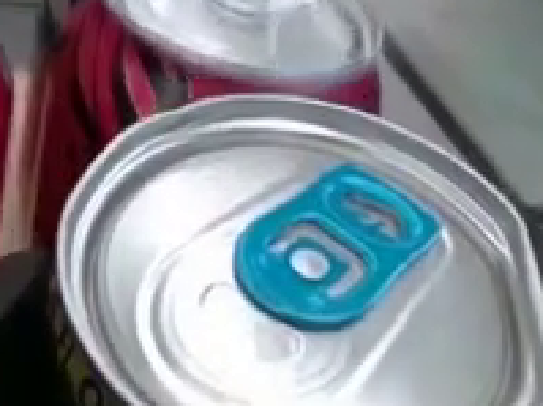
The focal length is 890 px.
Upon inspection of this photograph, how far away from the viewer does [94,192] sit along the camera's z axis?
0.097 meters

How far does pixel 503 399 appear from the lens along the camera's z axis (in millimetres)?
87

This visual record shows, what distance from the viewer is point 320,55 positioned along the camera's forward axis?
0.160 m

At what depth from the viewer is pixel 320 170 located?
0.348 feet

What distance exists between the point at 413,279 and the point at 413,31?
2730 millimetres

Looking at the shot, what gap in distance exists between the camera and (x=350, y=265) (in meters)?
0.094

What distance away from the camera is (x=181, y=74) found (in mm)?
149

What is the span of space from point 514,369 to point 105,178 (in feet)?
0.154

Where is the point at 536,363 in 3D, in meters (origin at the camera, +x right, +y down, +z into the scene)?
(0.025, 0.015, 0.090)

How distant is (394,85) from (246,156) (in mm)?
2380

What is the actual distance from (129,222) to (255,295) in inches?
0.65

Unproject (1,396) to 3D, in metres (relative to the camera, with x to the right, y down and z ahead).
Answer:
(-0.026, 0.018, 0.083)

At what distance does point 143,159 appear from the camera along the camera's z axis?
0.334ft

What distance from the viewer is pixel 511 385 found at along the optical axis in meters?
0.089

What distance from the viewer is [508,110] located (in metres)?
2.483

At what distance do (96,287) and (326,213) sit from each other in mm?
26

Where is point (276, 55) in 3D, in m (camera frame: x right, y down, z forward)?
(0.001, -0.026, 0.156)

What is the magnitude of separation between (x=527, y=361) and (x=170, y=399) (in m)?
0.035
